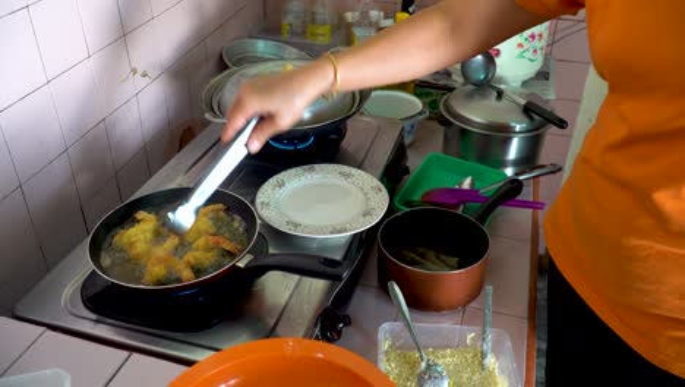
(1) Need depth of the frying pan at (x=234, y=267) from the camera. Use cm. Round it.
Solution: Its depth is about 146 centimeters.
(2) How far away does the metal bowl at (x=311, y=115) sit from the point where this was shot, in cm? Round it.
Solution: The depth is 177 centimeters.
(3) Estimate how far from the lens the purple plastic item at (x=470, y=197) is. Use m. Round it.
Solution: Close to 1.76 meters.
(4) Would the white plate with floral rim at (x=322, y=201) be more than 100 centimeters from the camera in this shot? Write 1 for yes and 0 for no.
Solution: 1
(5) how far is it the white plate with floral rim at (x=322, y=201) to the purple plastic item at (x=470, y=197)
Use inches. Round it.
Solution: Straight line: 11 inches.
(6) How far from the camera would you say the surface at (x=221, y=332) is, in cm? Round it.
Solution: 146 centimeters or so.
